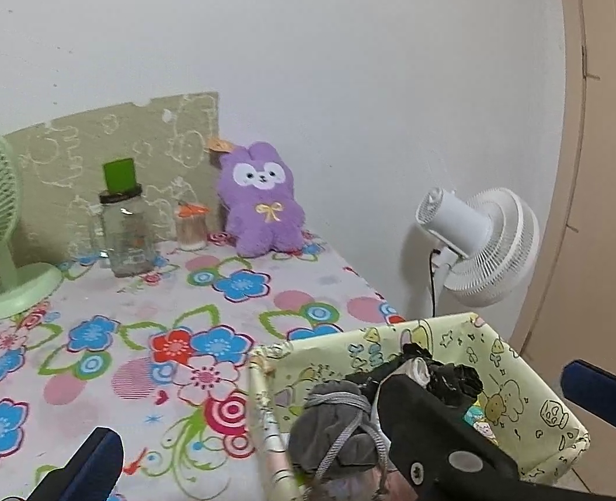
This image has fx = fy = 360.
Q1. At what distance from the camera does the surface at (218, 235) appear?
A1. ~68.6 cm

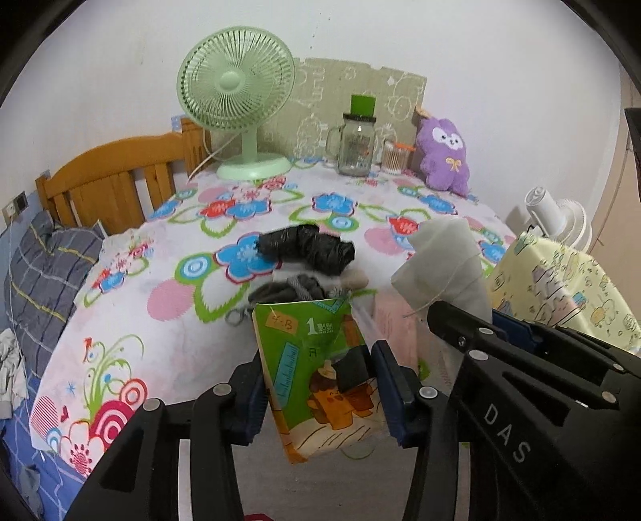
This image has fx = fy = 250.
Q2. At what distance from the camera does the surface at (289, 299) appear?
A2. ~18.5 cm

